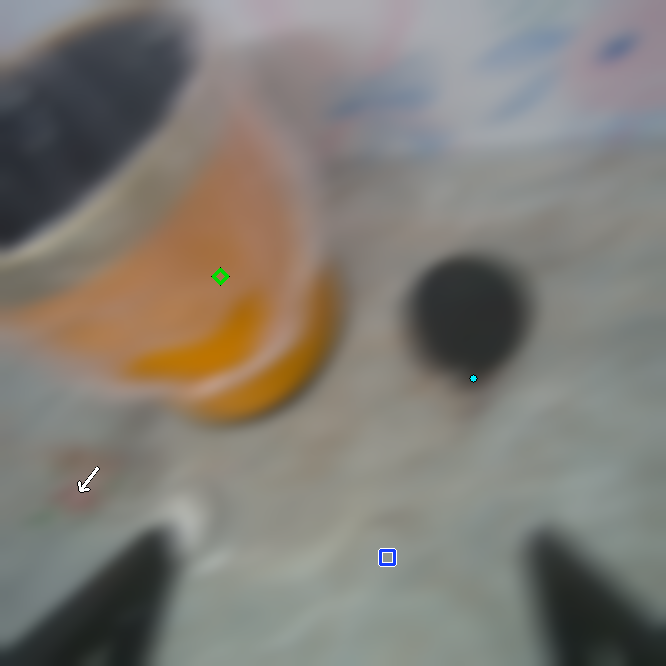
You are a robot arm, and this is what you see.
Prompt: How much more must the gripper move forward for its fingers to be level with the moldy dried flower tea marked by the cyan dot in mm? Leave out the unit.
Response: 168

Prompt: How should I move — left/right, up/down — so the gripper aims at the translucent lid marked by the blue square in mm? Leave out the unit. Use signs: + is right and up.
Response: [28, -227]

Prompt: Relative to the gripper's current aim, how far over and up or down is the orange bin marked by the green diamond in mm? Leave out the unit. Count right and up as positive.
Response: [-89, 11]

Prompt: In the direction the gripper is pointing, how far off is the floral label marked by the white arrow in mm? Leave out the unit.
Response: 176

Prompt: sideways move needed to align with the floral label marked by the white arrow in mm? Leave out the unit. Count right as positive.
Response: -247

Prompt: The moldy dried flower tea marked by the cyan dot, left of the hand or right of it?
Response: right

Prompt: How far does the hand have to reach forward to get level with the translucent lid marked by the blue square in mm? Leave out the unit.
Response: 152

